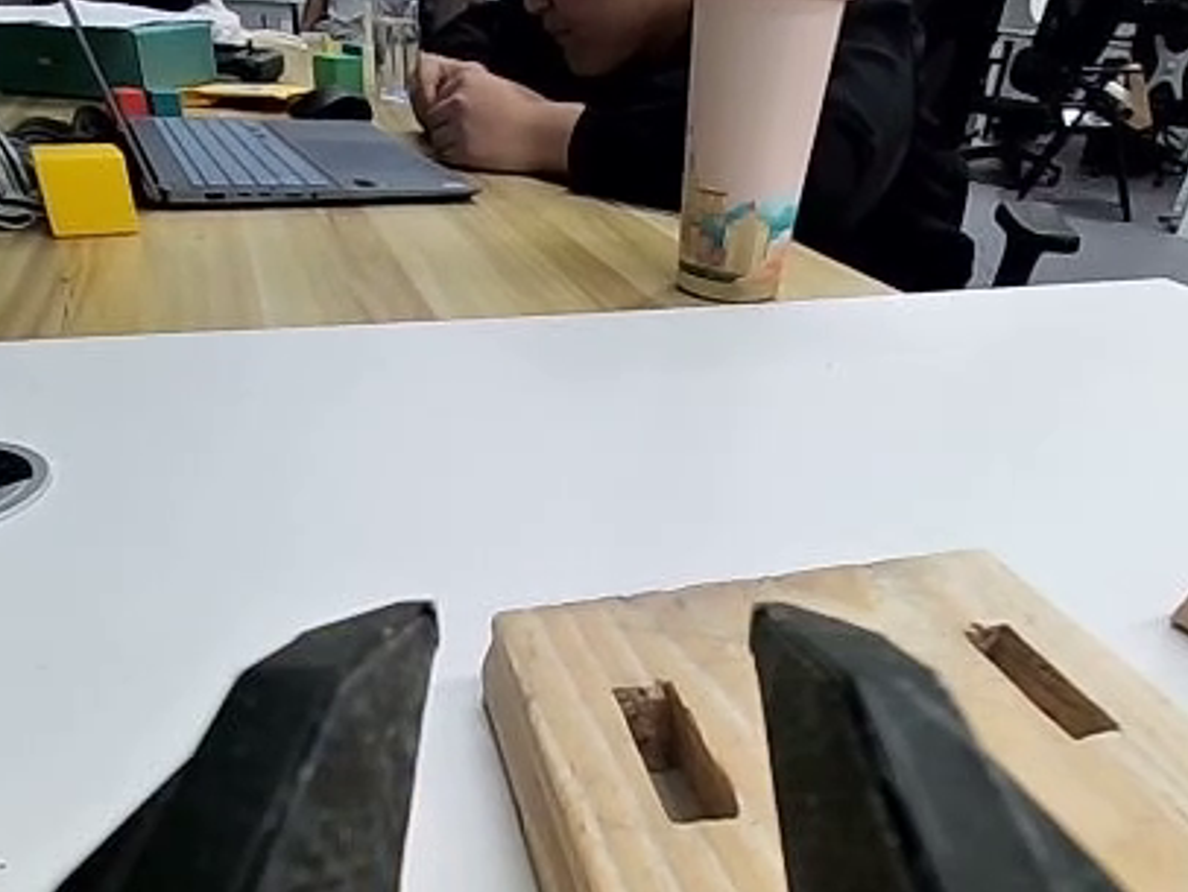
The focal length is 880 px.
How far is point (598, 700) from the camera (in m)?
0.177
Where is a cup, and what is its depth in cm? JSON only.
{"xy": [765, 115], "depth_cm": 47.1}
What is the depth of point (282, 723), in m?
0.068
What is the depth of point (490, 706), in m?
0.207
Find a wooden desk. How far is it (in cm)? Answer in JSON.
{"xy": [138, 273], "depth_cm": 46.5}
